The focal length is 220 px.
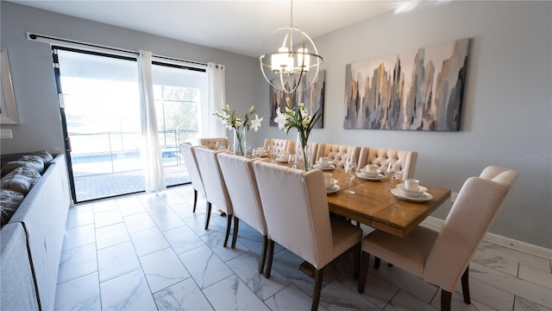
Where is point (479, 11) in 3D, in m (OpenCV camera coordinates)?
(2.02, -1.43, 2.21)

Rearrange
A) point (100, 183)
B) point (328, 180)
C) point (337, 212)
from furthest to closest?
1. point (100, 183)
2. point (328, 180)
3. point (337, 212)

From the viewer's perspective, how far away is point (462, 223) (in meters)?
1.12

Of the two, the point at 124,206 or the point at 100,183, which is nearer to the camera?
the point at 124,206

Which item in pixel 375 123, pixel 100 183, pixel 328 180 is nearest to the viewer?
pixel 328 180

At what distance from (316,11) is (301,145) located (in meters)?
2.09

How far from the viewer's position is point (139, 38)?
11.5 ft

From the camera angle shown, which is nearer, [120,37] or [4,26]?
[4,26]

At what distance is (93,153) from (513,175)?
6080 millimetres

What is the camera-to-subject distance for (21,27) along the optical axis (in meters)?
2.71

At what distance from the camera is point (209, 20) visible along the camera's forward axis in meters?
3.13

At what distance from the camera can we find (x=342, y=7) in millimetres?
2758

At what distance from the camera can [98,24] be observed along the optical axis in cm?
318

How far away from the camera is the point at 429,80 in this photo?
253cm

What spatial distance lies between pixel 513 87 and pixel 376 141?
4.56 feet

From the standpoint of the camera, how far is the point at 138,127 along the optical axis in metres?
4.25

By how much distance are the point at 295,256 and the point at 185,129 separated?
12.4 ft

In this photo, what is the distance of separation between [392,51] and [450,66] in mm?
723

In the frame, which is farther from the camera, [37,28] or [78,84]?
[78,84]

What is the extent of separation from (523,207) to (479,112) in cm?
100

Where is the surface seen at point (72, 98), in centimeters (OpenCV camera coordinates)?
(-323, -91, 351)

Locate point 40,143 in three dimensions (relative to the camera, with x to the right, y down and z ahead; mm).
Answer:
(-3115, -154, 2936)

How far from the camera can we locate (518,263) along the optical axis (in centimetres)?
197
